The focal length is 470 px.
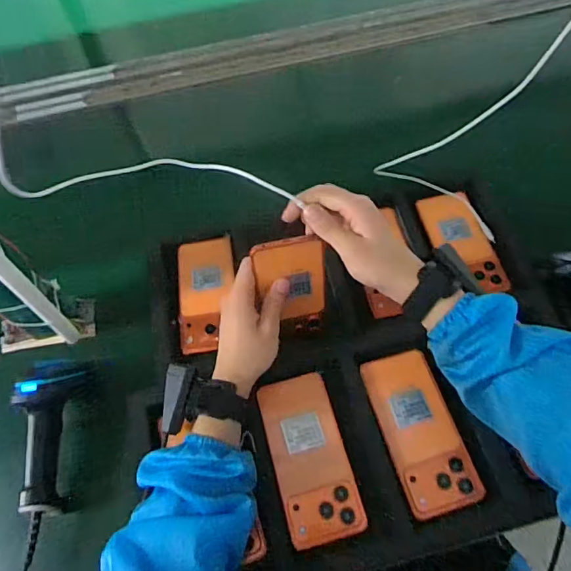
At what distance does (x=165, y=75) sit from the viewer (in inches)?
34.72

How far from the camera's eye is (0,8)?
3.644ft

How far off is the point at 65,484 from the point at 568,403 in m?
0.511

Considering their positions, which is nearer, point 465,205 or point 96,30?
point 465,205

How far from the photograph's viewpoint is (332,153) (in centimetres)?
90.2

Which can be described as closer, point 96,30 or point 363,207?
point 363,207

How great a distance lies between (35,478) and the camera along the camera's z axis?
49.7cm

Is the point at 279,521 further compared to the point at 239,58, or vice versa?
the point at 239,58

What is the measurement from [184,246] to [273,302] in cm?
22.4

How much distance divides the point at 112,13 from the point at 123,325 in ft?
3.238

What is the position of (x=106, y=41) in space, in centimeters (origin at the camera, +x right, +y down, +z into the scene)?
(-48.6, -66.4, 127.1)

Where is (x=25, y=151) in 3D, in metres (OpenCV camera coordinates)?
(-0.443, -0.228, 0.799)

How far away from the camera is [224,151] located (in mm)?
916

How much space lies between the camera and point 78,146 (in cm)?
83.8

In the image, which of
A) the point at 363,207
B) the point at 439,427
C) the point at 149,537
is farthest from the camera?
the point at 439,427

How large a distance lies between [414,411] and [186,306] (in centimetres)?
30.8

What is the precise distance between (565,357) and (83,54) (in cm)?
136.4

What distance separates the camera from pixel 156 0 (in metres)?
1.223

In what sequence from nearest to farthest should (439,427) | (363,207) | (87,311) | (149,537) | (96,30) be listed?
(149,537)
(363,207)
(439,427)
(87,311)
(96,30)

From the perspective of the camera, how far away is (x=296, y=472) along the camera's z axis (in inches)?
18.71

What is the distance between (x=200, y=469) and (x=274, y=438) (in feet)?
0.343

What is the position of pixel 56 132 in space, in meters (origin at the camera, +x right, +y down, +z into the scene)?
(-0.402, -0.267, 0.819)

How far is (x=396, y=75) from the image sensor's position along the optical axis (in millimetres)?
825
